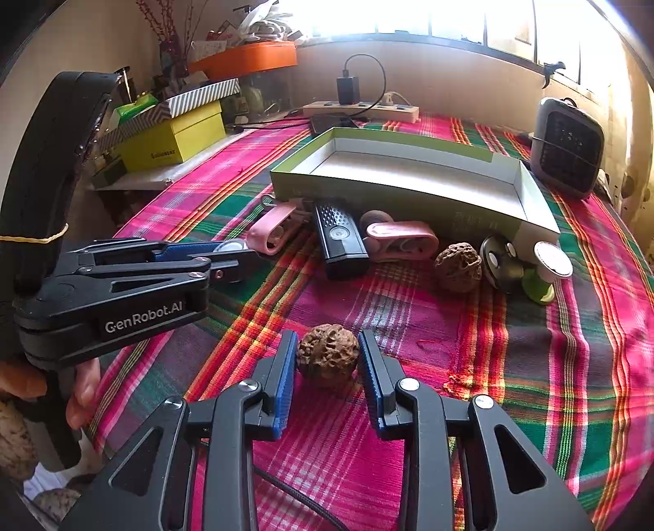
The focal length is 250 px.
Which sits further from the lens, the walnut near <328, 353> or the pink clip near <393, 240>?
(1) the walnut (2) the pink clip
2
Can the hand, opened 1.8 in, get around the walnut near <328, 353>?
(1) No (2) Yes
2
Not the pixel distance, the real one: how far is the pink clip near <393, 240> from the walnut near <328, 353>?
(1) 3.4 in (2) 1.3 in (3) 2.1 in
1
